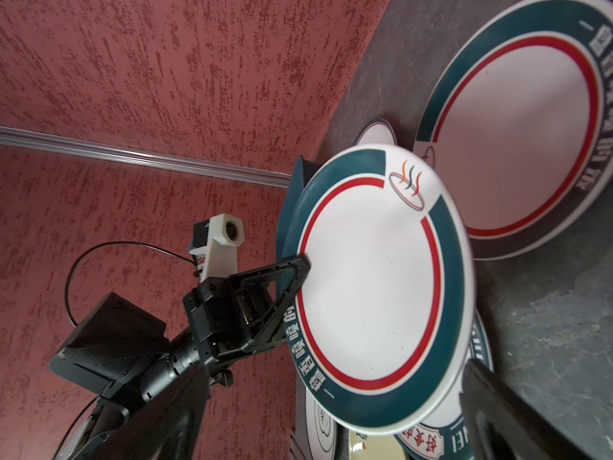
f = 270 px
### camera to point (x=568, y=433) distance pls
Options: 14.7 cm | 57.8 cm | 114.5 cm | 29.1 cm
14.7 cm

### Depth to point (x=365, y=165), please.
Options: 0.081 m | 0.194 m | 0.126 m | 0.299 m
0.194 m

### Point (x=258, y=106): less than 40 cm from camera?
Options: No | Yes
No

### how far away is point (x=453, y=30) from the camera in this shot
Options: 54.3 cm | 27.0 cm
27.0 cm

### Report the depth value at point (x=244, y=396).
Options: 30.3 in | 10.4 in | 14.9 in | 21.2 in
30.3 in

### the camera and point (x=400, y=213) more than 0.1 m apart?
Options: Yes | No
Yes

